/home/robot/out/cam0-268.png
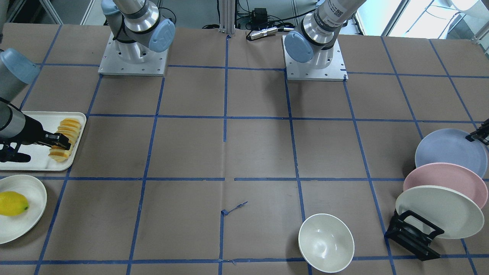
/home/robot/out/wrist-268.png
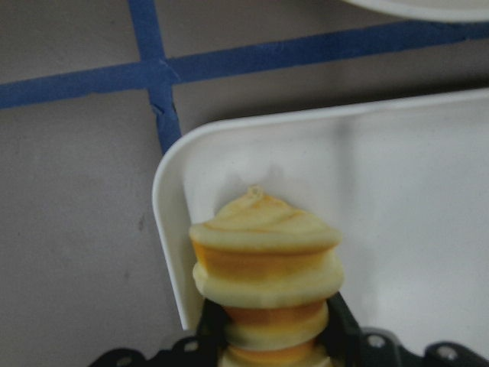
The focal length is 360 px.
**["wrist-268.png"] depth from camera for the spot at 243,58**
The camera is 136 mm from the spot at 243,58.

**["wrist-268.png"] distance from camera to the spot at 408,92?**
About 135 mm.

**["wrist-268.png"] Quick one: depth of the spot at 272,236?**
Depth: 122 mm.

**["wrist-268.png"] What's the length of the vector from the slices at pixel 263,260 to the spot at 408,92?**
approx 84 mm

